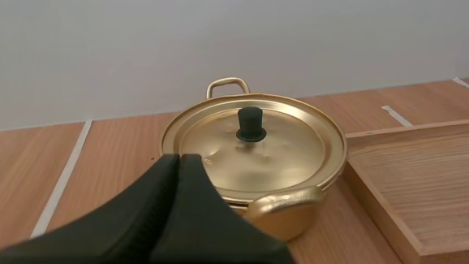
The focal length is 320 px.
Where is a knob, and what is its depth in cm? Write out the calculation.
Location: (250, 125)
Opposite edges: (251, 106), (251, 142)
Size in pixels = 142 − 106 = 36 px
Real size ≈ 3.2 cm
Distance from the camera = focal length × real size / size in pixels = 320 × 3.2 / 36 = 28.4 cm
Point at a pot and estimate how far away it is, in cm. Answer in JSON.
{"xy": [274, 207], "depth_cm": 19.7}
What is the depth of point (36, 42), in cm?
43.0
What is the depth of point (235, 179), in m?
0.247
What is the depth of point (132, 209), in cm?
7.6
